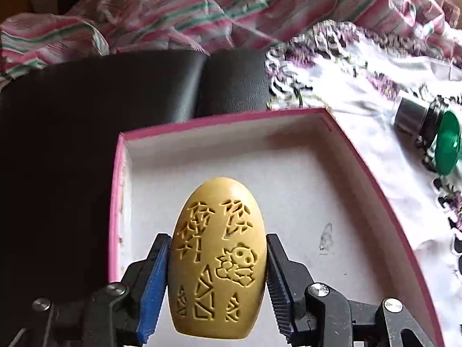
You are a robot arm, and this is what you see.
Is the yellow carved egg over 3 inches across?
Options: No | Yes
No
Destination is the yellow carved egg. Moving the pink-rimmed white box at (316, 194) there: closer to the camera or farther from the camera?
Options: closer | farther
closer
Horizontally in the photo, is the path from the yellow carved egg to the pink-rimmed white box at (316, 194) to the right or to the left?
Options: right | left
right
In the photo, compared with the yellow carved egg, is the pink-rimmed white box at (316, 194) down or up?
Options: up | down
up
